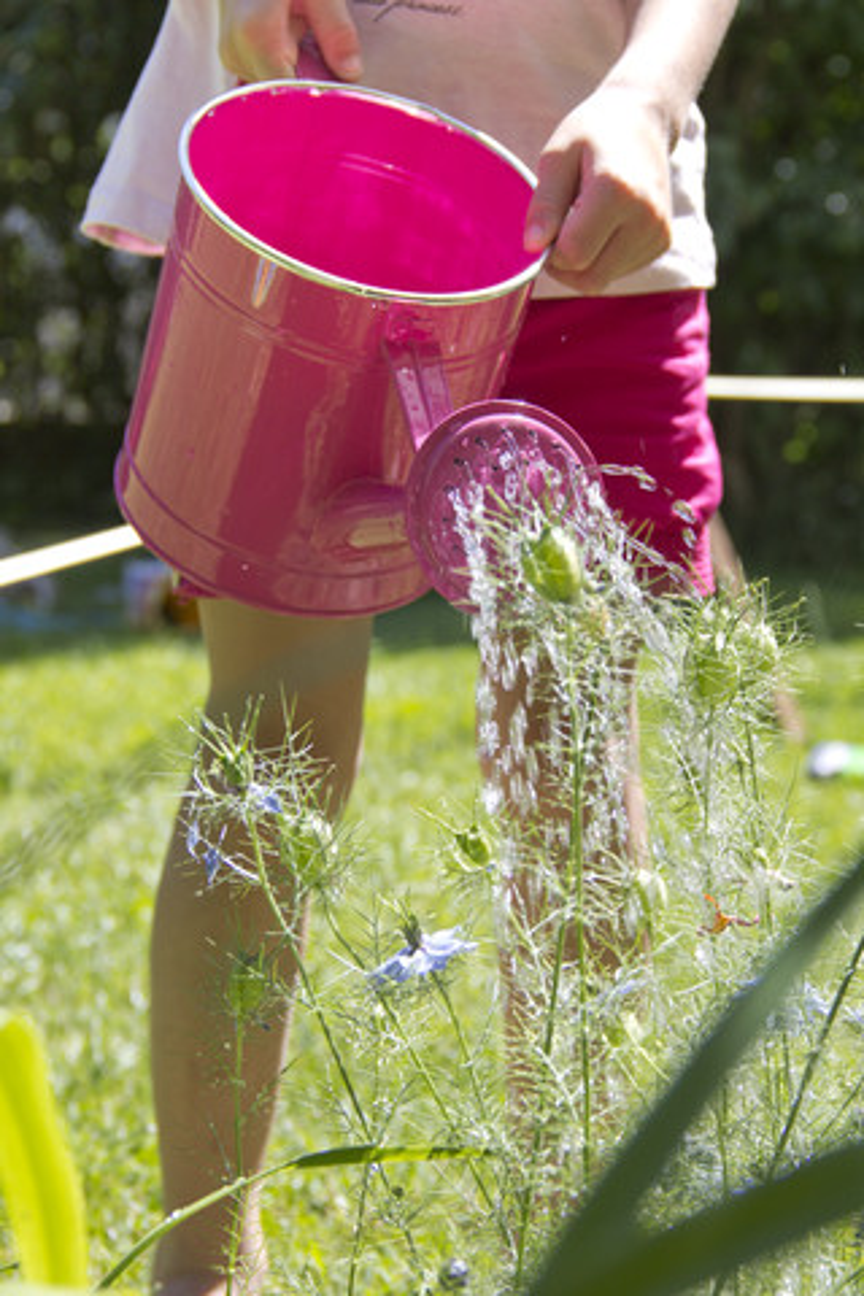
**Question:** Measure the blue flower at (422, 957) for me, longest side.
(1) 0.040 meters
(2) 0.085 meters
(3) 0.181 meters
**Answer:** 1

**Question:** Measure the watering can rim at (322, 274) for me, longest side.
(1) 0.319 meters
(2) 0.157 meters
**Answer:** 2

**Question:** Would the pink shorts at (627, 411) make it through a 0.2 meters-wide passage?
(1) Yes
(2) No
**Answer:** 2

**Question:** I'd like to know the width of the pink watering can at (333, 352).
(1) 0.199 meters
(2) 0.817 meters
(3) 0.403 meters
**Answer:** 1

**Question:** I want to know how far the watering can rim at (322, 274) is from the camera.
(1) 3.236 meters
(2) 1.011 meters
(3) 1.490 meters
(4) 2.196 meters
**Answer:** 2

